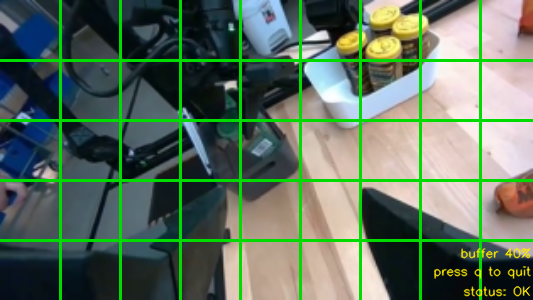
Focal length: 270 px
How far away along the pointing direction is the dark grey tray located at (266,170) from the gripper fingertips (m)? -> Estimated 0.311 m.
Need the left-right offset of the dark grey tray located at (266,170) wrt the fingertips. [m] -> Should be 0.013 m left.
